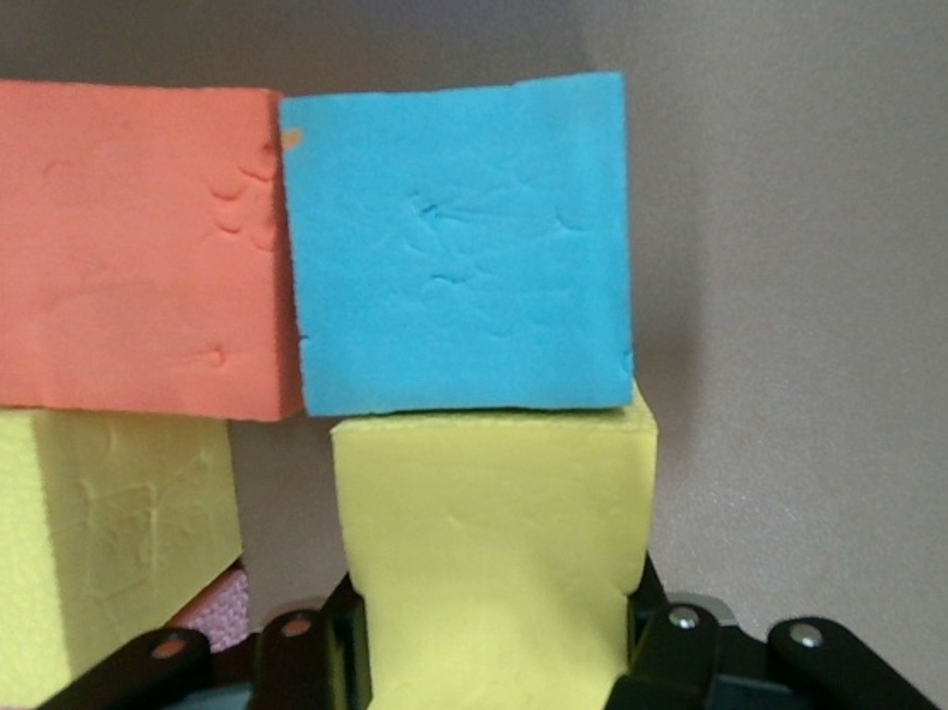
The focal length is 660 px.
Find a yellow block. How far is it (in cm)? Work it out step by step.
Pixel: (497, 529)
Edges: (353, 579), (643, 555)
Size in the image = √((643 − 353)² + (579 − 555)²) = 291 px
True size ≈ 5.2 cm
Distance = focal length × true size / size in the image = 660 × 5.2 / 291 = 11.8 cm
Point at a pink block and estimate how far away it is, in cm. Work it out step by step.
Pixel: (146, 281)
Edges: (150, 88), (150, 411)
Size in the image = 411 − 88 = 323 px
True size ≈ 5.8 cm
Distance = focal length × true size / size in the image = 660 × 5.8 / 323 = 11.9 cm
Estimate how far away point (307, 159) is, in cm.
11.2
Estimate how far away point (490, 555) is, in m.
0.12
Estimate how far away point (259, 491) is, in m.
0.19
